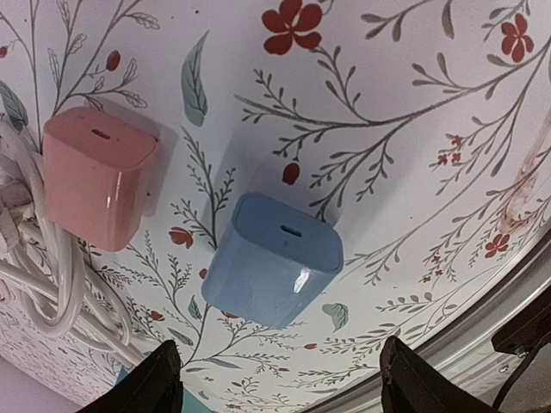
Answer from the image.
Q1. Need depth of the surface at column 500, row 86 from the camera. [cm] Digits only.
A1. 7.6

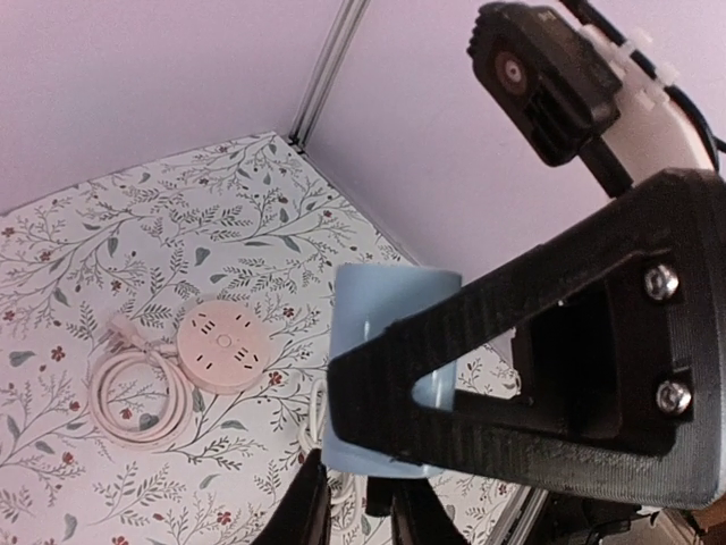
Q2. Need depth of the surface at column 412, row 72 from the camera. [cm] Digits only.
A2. 55.5

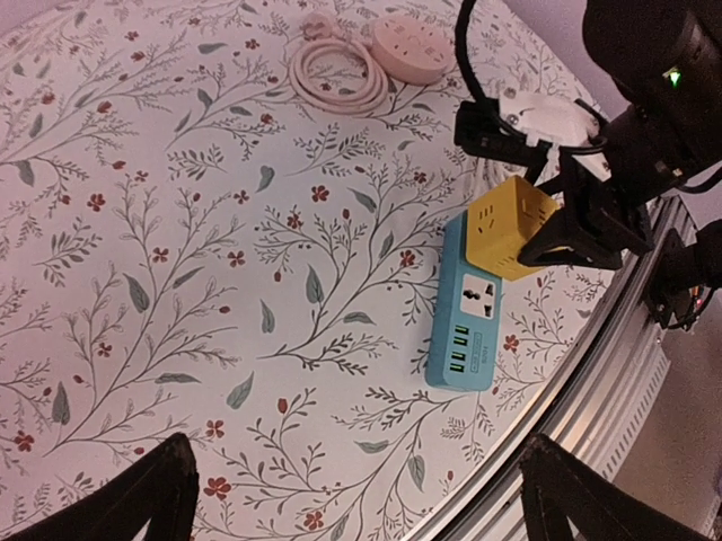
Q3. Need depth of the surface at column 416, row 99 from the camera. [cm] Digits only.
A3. 40.5

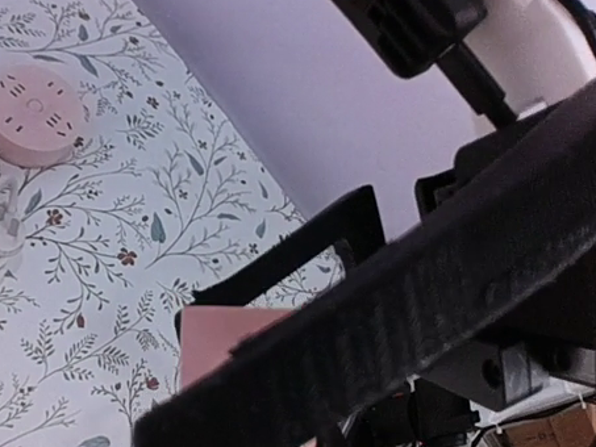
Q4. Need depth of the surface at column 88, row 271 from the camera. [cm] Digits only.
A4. 35.0

